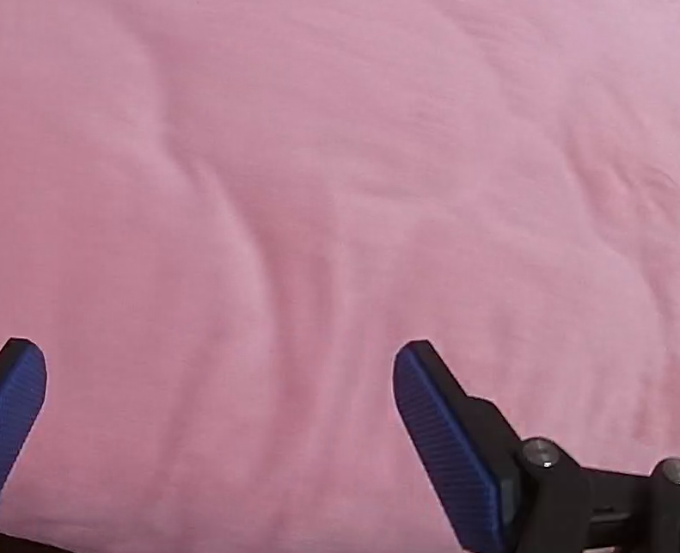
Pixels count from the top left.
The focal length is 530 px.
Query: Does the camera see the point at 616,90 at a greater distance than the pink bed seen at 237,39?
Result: Yes.
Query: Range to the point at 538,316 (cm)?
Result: About 53.5 centimeters.
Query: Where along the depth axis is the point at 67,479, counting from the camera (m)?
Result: About 0.344 meters.
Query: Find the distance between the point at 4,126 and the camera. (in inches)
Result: About 15.0 inches.
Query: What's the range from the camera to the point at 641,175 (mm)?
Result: About 681 millimeters.
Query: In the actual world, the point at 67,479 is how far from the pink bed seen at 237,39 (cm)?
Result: About 44.2 centimeters.
